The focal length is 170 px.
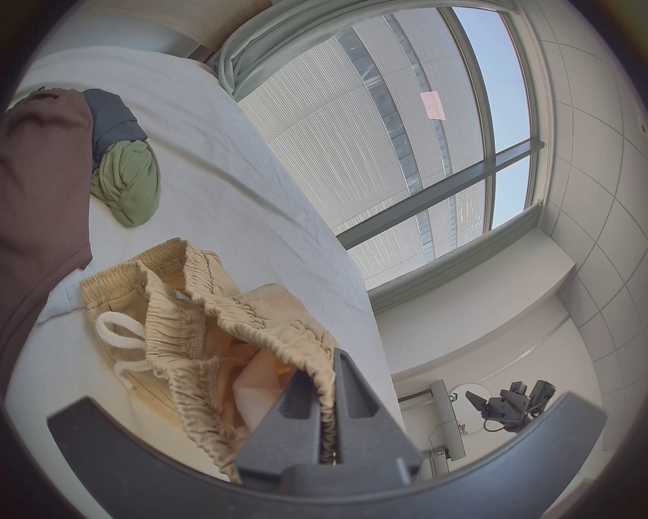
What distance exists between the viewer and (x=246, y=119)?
0.713m

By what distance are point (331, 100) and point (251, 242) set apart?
1.081 metres

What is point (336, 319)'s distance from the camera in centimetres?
62.2

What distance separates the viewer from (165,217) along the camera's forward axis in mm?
205

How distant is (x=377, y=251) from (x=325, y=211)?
64.2 centimetres

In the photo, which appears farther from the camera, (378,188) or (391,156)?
(378,188)

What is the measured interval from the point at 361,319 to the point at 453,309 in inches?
59.50

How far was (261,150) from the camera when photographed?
2.361 feet

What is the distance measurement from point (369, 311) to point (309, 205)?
0.847 metres

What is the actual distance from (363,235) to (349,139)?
29.84 inches

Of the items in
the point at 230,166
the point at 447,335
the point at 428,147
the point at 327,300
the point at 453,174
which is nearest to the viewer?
the point at 230,166

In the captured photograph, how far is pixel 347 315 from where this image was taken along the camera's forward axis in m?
0.745

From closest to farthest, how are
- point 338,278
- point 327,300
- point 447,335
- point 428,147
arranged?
point 327,300
point 338,278
point 428,147
point 447,335

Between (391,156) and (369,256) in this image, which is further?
(369,256)

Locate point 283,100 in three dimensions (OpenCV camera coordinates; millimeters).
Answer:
(-237, -967, 817)

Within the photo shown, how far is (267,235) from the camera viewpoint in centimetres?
45.6

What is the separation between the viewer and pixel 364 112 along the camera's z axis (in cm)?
91.6

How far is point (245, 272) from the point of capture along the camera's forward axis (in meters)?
0.324

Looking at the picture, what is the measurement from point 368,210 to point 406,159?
1.703 feet

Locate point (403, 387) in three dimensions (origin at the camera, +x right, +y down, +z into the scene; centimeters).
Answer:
(110.8, 174.3, 193.4)

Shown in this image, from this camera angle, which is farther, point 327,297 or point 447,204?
point 447,204

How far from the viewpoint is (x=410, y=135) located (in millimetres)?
1032

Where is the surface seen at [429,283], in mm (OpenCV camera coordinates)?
(1231, 271, 1830)
